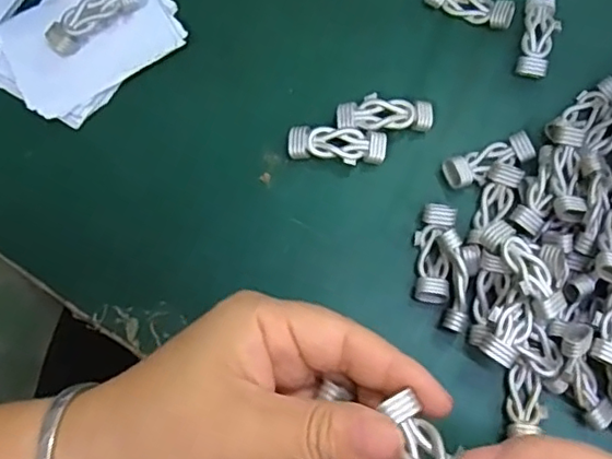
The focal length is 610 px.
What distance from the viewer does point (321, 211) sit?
0.964ft

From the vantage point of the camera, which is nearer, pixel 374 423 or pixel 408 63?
pixel 374 423

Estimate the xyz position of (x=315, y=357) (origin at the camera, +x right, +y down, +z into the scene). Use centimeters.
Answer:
(0.3, 4.4, 21.4)

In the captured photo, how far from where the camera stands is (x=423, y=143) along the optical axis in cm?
29.8

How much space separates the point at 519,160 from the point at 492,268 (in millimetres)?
59

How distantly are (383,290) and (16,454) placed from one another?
155 millimetres

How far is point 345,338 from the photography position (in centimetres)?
21.4

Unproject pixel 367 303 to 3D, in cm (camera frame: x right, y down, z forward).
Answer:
(2.9, 3.4, 28.4)

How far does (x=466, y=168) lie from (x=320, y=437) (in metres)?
0.145

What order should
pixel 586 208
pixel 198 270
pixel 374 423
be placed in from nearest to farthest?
pixel 374 423, pixel 586 208, pixel 198 270

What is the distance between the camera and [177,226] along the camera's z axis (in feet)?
0.969

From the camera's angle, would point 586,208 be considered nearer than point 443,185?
Yes

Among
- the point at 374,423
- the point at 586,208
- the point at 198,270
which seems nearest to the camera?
the point at 374,423

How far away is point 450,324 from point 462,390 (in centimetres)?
3.2

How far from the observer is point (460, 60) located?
307 millimetres

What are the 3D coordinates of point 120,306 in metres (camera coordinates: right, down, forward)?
(-0.084, 0.035, 0.288)

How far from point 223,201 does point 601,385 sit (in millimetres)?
190

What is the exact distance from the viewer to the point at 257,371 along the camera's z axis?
21.2 centimetres

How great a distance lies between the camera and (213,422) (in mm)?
192

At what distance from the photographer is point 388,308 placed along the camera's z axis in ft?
0.923

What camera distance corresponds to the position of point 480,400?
27.0 cm

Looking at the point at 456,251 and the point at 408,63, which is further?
the point at 408,63
